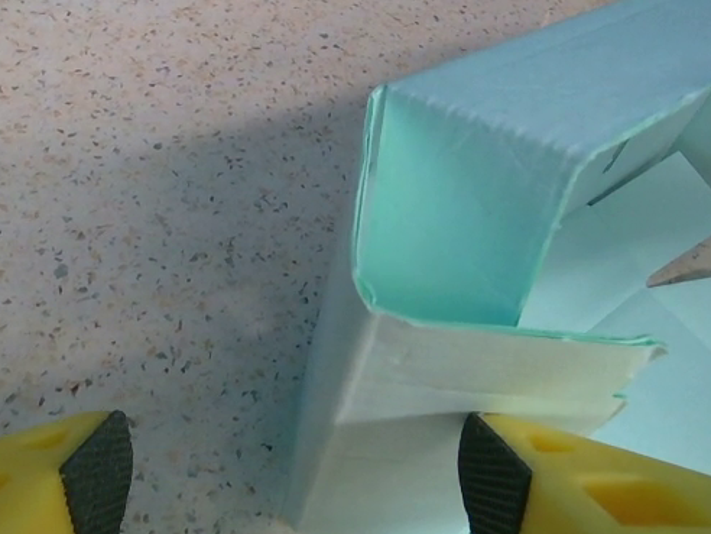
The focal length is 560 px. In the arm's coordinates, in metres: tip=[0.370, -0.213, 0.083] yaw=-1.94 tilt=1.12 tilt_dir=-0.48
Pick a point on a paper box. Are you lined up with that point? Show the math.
Paper box: pixel (492, 146)
Where the gripper would land if lowered straight down: (238, 520)
Offset right in the image: about 0.022 m
Offset up in the image: about 0.034 m
Image right, in the arm's axes = (cos(yaw), sin(yaw)) = (cos(-1.94), sin(-1.94)) = (-0.361, -0.933)
Image up, in the arm's axes = (-sin(yaw), cos(yaw)) = (0.933, -0.361)
Move = offset right * image right + offset up * image up = 0.022 * (-0.361, -0.933) + 0.034 * (0.933, -0.361) = (0.024, -0.033) m
Goal = tip + move = (0.370, -0.213) + (0.024, -0.033) = (0.394, -0.246) m
Distance to move = sqrt(0.024^2 + (-0.033)^2) = 0.041 m
Lined up (within 0.02 m)? 0.041 >= 0.02, so no
